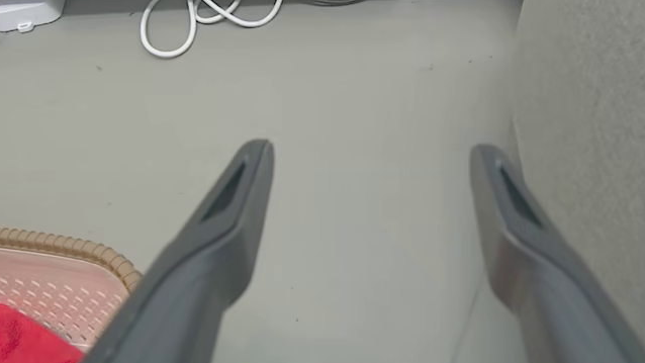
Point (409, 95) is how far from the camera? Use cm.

55.7

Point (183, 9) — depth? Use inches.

27.6

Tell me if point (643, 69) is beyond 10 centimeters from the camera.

Yes.

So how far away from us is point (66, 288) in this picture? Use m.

0.343

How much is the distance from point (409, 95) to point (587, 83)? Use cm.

34.3

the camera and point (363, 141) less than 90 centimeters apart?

Yes.

